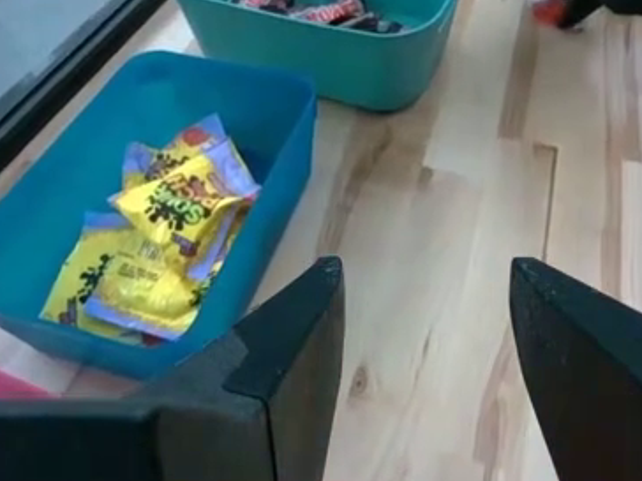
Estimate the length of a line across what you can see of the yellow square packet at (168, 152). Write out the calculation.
Physical size ≈ 6.7 cm
Edges: (123, 169), (224, 132)
Apparent size = √((224 - 123)² + (169 - 132)²) = 108 px
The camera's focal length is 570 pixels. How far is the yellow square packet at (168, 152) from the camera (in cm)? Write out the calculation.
Depth = focal length × physical size / apparent size = 570 × 6.7 / 108 = 35.4 cm
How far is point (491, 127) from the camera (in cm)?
41.1
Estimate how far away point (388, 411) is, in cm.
28.0
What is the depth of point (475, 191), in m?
0.372
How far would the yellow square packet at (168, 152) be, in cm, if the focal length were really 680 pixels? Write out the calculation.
Depth = focal length × physical size / apparent size = 680 × 6.7 / 108 = 42.2 cm
